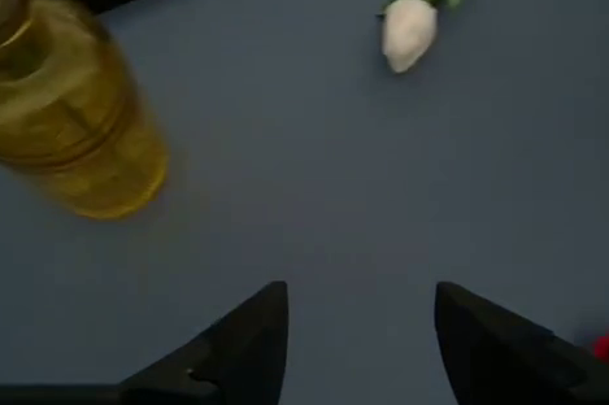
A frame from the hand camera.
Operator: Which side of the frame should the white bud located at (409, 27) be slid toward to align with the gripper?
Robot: left
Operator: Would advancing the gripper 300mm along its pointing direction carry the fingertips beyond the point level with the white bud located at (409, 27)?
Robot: yes
